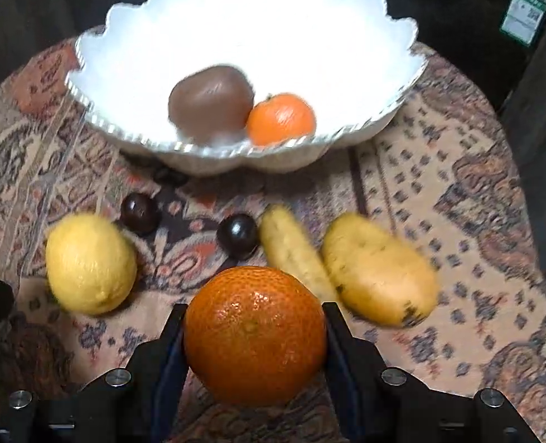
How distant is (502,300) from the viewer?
0.19m

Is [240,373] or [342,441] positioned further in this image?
[342,441]

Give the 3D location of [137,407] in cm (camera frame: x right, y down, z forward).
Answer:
(-3.0, 4.2, 6.6)

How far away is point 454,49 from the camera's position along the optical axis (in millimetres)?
376

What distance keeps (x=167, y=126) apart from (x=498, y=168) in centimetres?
28.2

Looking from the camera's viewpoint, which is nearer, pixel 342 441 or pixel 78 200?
pixel 342 441

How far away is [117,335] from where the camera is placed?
18.4 centimetres

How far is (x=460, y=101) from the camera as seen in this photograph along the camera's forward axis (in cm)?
29.3

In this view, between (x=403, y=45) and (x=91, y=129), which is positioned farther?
(x=91, y=129)

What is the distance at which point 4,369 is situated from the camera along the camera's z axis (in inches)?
6.40

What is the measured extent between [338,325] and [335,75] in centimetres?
25.4

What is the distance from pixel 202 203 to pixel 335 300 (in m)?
0.11

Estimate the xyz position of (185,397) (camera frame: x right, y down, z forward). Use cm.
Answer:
(-4.7, 9.7, 16.8)

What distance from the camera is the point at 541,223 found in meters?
0.48

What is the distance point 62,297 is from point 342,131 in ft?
0.60

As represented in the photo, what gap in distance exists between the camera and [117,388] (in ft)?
0.22

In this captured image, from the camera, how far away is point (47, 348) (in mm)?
175

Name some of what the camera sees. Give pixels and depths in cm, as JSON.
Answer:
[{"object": "bright orange mandarin", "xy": [254, 334], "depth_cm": 9.1}, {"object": "white scalloped bowl", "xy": [115, 105], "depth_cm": 24.1}, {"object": "yellow lemon", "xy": [91, 264], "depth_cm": 16.0}]
